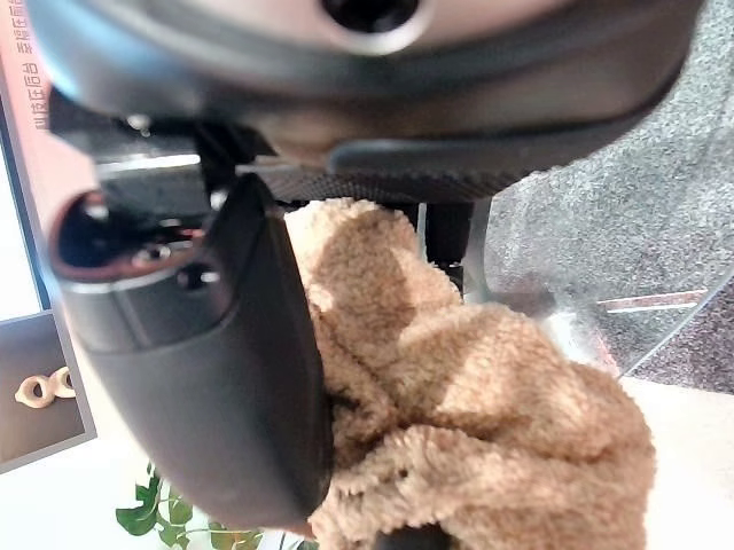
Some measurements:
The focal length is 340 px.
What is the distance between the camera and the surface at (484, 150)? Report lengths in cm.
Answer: 5.5 centimetres
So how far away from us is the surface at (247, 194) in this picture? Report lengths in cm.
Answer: 5.9 centimetres
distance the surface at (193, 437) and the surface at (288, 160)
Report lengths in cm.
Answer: 5.6 centimetres
